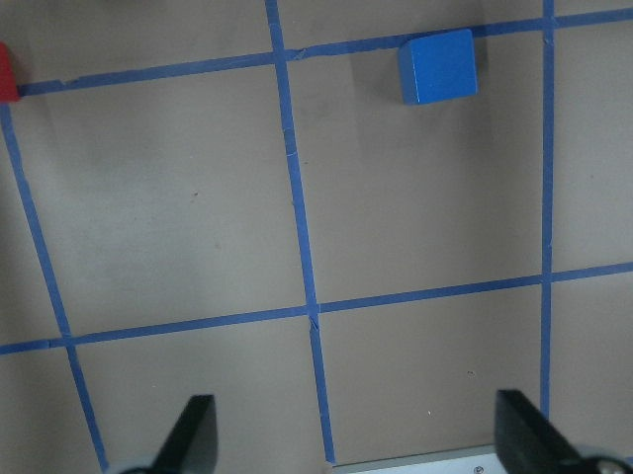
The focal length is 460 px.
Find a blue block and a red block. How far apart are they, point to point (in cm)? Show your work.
Blue block: pixel (438, 69), depth: about 36.0 cm
Red block: pixel (10, 94), depth: about 38.5 cm
Gap across the image: about 35.6 cm
Depth gap = 38.5 - 36.0 = 2.5 cm
Straight-line distance = sqrt(gap across the image^2 + depth gap^2) = sqrt(35.6^2 + 2.5^2) = 35.7 cm
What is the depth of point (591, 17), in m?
0.402
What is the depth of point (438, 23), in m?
0.398
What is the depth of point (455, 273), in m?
0.458
